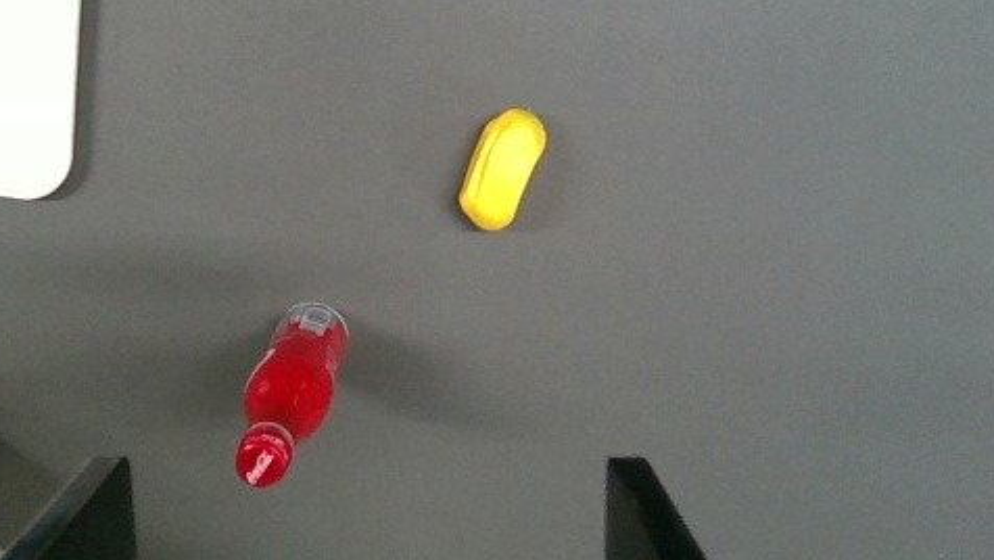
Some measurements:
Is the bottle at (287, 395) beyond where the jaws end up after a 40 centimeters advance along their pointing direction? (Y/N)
N.
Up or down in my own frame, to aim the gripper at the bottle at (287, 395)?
It's down.
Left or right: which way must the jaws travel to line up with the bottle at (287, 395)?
My answer: left.
